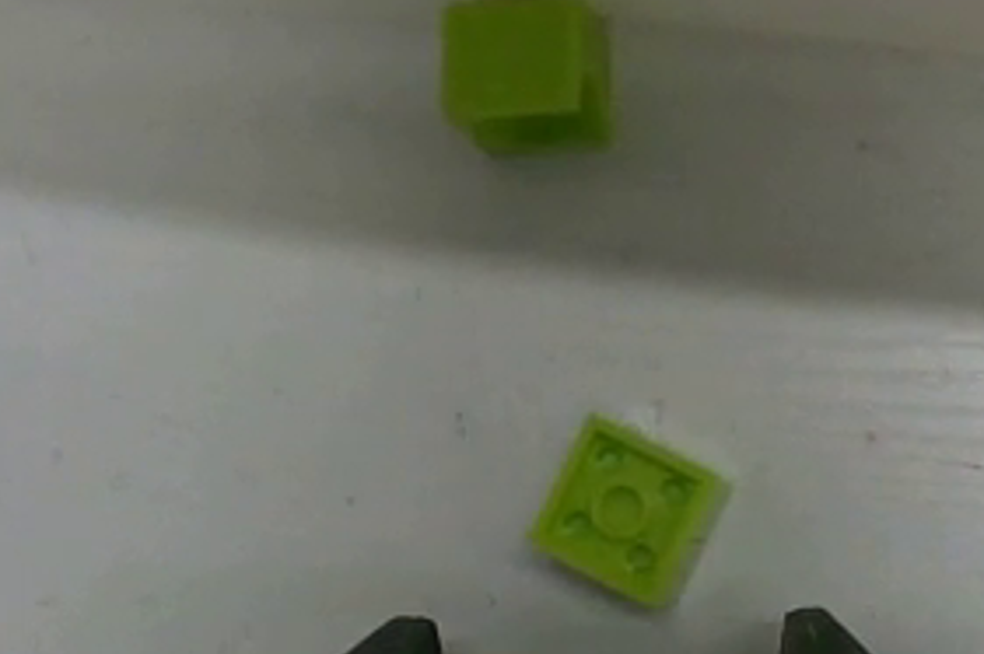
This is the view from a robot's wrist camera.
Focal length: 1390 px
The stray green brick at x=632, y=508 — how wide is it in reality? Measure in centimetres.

1.7 centimetres

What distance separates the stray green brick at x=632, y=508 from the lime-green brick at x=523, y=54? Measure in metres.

0.051 metres

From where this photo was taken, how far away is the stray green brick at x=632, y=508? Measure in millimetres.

150 millimetres

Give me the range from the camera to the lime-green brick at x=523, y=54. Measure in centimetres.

15.2 centimetres

